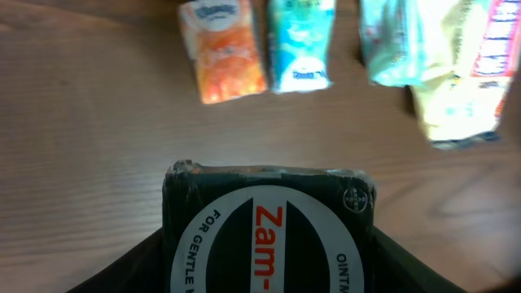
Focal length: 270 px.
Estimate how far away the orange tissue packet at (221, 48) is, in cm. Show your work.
Actual size ≈ 5.0 cm
Endpoints: (190, 55), (256, 42)
Size in the image = sqrt((256 - 190)^2 + (55 - 42)^2) = 67 px
Depth = focal length * actual size / size in the image = 270 * 5.0 / 67 = 20.1 cm
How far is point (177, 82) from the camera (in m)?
0.218
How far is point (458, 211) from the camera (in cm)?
33.1
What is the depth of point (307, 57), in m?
0.210
